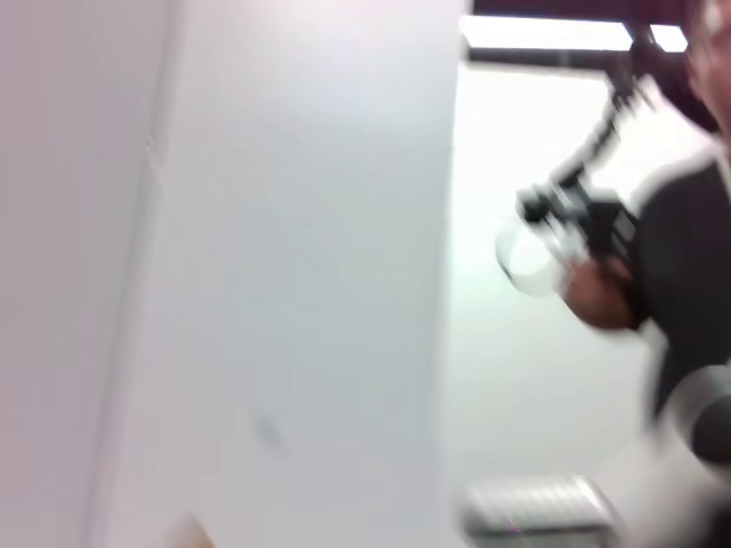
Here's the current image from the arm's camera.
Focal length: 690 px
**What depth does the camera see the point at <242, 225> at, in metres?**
0.878m

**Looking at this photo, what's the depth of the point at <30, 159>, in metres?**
0.674m

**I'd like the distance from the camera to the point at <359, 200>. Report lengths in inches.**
34.5in

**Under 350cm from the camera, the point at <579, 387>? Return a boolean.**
true

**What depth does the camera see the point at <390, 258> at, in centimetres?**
85.7cm

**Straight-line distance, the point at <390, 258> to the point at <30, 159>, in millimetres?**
409mm

